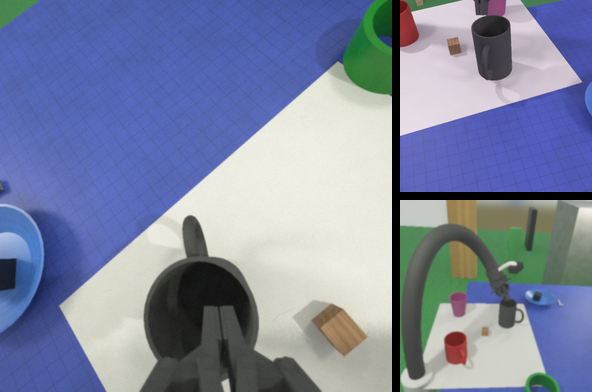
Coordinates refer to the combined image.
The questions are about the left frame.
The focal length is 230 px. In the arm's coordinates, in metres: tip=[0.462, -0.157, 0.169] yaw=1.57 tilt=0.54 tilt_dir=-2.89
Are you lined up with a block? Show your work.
Block: pixel (339, 329)
Where the gripper would land: (226, 289)
Offset right in the picture ≈ 0.094 m
Offset up in the picture ≈ -0.029 m
Picture right, in the arm's axes = (cos(yaw), sin(yaw)) = (cos(1.57), sin(1.57)) = (0.001, 1.000)
Picture up, in the arm's axes = (-sin(yaw), cos(yaw)) = (-1.000, 0.001)
Move = offset right · picture right + offset up · picture up = 0.094 · (0.001, 1.000) + (-0.029) · (-1.000, 0.001) = (0.029, 0.094) m
Goal = tip + move = (0.462, -0.157) + (0.029, 0.094) = (0.491, -0.063) m
Distance to move = √(0.029² + 0.094²) = 0.098 m
Lined up (within 0.02 m)? 0.098 ≥ 0.02, so no
